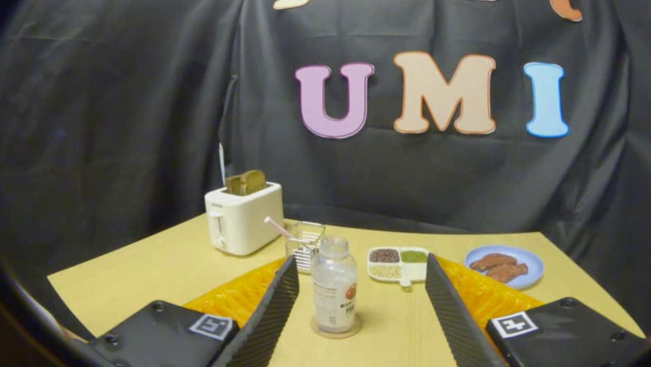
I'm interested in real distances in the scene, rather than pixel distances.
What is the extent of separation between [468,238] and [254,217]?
0.553 meters

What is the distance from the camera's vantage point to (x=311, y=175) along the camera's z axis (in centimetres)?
101.6

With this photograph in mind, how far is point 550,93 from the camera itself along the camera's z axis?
1.893 ft

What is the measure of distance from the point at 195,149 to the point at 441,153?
0.935m

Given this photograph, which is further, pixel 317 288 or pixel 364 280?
pixel 364 280

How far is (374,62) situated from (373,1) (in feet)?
1.091

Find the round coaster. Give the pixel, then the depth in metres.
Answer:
(337, 331), 0.344 metres

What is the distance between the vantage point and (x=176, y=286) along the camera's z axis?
0.451 metres

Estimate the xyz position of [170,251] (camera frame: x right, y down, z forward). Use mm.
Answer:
(-413, 212, 588)

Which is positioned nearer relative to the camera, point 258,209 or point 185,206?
point 258,209

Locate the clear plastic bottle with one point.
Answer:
(335, 284)

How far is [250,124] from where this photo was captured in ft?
3.614

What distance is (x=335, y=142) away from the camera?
3.106 ft

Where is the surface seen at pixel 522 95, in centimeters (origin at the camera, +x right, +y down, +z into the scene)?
(63.0, -31.5, 63.6)

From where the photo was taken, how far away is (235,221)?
22.56 inches

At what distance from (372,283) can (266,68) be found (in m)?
1.005

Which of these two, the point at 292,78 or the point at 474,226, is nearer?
the point at 474,226

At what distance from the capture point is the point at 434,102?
763mm

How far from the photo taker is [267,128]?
106.5 centimetres
